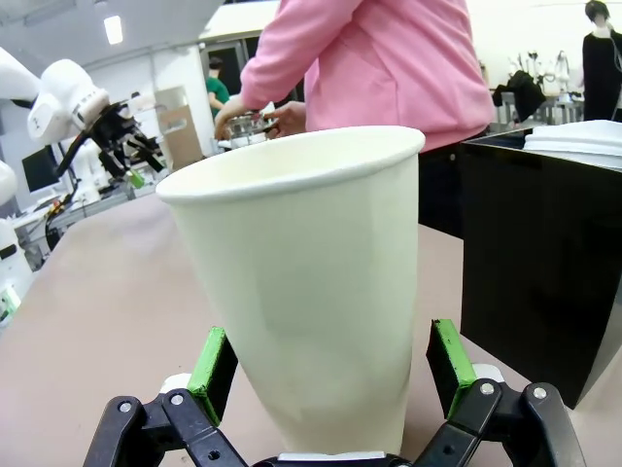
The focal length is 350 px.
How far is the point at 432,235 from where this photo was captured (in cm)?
40.3

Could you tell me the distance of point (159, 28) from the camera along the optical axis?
166.36 inches

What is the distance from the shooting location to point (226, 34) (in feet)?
17.42

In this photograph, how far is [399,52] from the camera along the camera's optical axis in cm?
49.2

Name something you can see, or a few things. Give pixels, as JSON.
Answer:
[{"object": "cup", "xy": [301, 281]}]

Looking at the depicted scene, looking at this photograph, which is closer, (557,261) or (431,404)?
(557,261)

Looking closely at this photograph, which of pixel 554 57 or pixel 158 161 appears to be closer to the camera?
pixel 158 161

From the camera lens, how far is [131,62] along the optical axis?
5003 millimetres

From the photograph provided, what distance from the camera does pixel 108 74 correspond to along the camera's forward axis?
16.007 feet

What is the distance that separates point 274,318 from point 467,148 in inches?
6.27

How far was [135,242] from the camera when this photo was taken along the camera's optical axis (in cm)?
60.6

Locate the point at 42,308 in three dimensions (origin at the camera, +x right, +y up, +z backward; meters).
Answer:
(-0.406, -0.101, -0.418)

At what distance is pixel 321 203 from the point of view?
0.07 m

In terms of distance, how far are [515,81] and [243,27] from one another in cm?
443.2

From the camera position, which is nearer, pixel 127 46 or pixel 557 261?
pixel 557 261

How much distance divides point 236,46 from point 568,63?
212.93 inches

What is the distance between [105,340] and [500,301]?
365 millimetres

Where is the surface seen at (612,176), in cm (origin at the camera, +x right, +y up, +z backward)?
(12.9, 2.8, -11.0)
